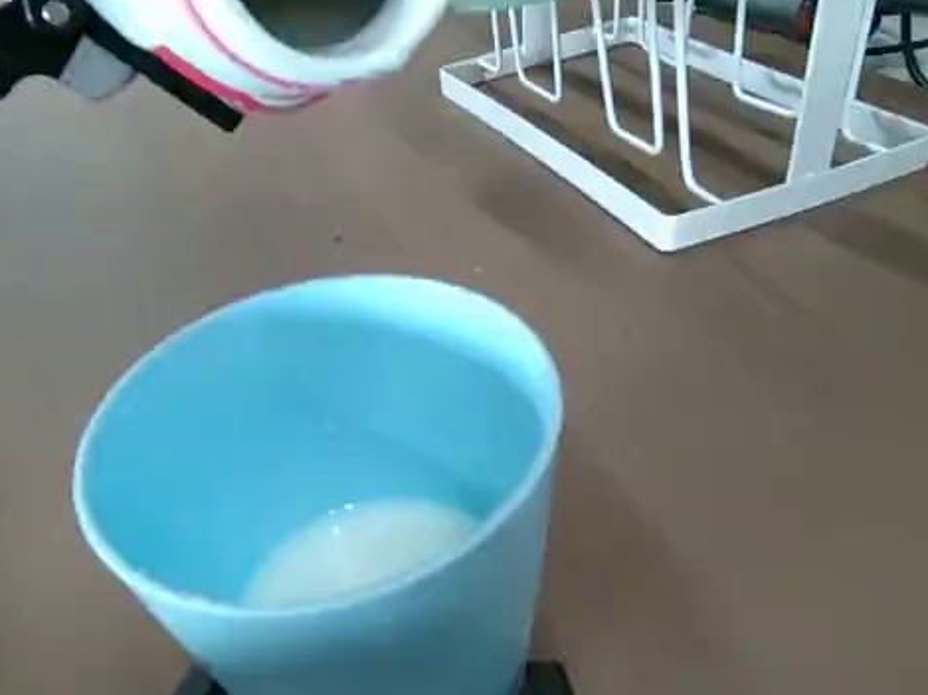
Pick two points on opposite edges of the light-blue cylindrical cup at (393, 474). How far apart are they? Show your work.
True span ≈ 7.4 cm
Edge pixels: (204, 664), (533, 335)
Span in the image = sqrt((533 - 204)^2 + (664 - 335)^2) = 465 px
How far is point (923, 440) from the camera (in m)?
0.208
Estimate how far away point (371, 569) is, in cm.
16.9
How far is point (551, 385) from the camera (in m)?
0.123
